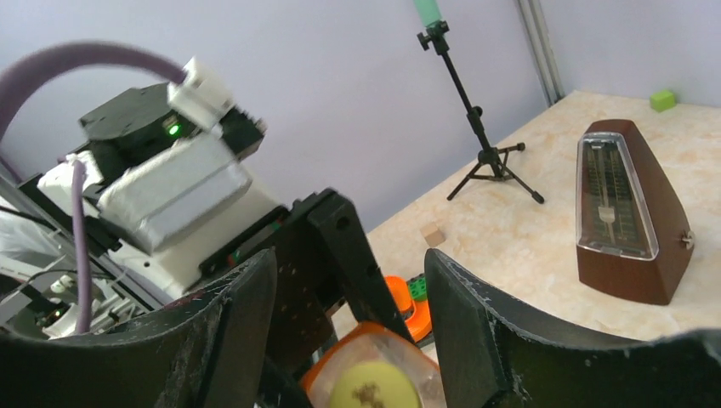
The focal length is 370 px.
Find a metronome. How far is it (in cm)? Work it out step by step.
Pixel: (634, 235)
Edges: (576, 212), (684, 212)
Size in pixels = 684 - 576 = 108 px
Physical size ≈ 11.2 cm
Distance = focal length * physical size / size in pixels = 370 * 11.2 / 108 = 38.4 cm
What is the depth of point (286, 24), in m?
0.674
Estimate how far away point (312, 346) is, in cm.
20.3
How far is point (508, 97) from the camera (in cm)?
84.7
